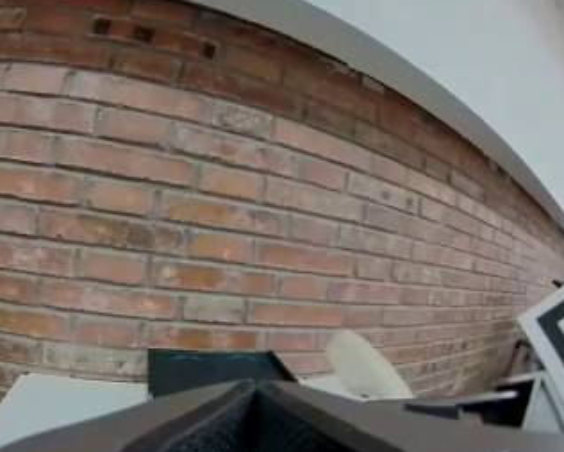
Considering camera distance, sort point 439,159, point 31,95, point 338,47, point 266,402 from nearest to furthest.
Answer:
point 266,402 → point 31,95 → point 338,47 → point 439,159

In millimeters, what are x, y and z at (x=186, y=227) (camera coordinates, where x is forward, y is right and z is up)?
(440, -162, -2)

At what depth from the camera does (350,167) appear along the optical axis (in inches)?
22.70

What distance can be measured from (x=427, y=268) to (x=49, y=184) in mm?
885

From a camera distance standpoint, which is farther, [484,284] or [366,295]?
[484,284]

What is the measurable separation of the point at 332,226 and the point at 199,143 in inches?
12.24

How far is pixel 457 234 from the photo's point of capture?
77.1 centimetres

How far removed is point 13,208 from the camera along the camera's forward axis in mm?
314

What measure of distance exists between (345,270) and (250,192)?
0.273 meters

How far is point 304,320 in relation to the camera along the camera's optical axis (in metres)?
0.550

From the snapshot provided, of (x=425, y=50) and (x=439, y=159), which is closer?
(x=425, y=50)

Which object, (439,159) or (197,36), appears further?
(439,159)

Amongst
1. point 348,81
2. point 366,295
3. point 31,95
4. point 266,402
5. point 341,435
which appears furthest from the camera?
point 366,295

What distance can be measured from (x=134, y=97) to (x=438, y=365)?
1.118 meters

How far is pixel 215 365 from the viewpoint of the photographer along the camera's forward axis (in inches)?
16.95

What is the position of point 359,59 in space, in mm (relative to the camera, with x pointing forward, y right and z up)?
(486, 156, 327)

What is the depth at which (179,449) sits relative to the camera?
5.5 centimetres

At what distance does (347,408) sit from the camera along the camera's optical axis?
0.254ft

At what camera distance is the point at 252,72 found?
0.472 meters

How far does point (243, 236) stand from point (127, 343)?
287mm

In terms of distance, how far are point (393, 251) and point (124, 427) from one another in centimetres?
67.3

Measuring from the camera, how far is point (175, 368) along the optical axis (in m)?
0.388

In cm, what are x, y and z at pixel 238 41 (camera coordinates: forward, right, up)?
(45.7, -7.6, 35.0)
